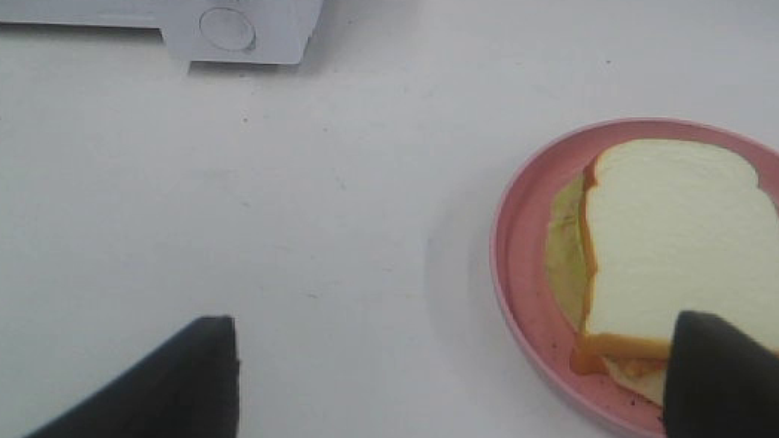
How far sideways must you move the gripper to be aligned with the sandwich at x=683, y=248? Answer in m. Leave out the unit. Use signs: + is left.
-0.121

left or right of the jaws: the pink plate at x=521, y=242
right

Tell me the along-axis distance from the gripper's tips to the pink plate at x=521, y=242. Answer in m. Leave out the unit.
0.282

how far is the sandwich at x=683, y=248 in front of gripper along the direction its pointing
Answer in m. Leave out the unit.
0.234

